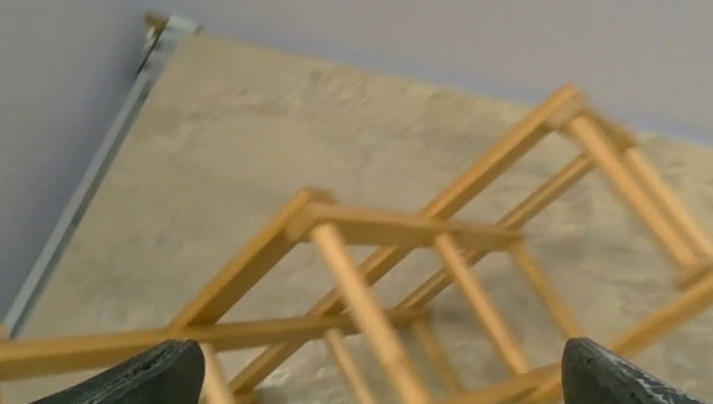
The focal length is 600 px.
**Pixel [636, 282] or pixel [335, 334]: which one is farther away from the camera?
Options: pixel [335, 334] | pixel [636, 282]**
pixel [636, 282]

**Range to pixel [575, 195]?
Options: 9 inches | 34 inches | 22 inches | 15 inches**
22 inches

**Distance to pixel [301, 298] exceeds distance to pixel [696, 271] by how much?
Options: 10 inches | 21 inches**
10 inches

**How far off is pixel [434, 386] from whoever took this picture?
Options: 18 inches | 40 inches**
18 inches

